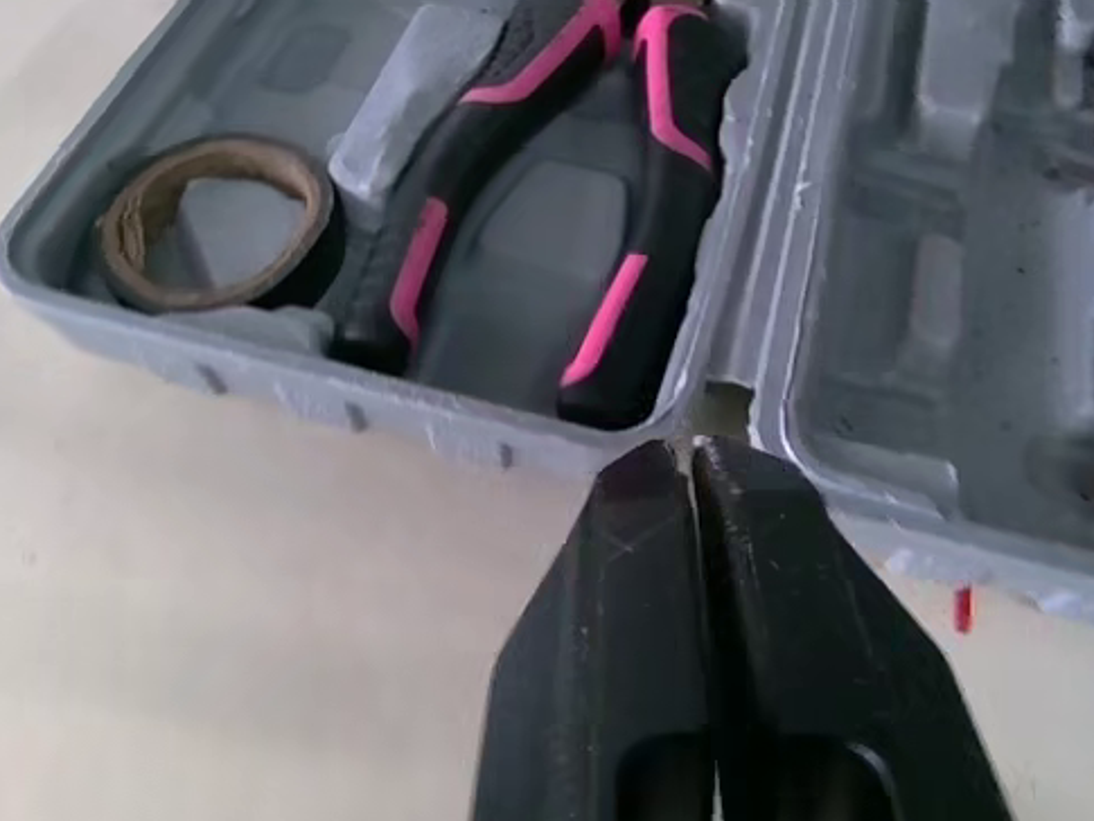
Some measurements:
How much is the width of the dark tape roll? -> My estimate is 1.7 inches.
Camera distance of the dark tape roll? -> It's about 6.4 inches away.
